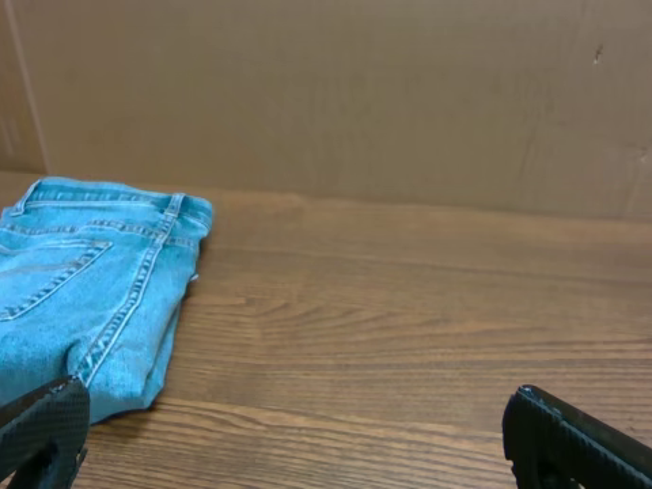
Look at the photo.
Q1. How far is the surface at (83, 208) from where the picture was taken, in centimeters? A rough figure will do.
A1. 43 centimeters

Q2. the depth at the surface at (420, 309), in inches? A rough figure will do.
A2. 16 inches

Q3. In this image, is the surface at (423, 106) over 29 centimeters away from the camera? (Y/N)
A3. Y

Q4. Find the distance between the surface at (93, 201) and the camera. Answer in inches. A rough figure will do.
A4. 17 inches

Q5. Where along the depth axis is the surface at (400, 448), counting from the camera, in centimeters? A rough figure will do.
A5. 28 centimeters

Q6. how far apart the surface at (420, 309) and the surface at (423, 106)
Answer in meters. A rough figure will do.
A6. 0.28 meters

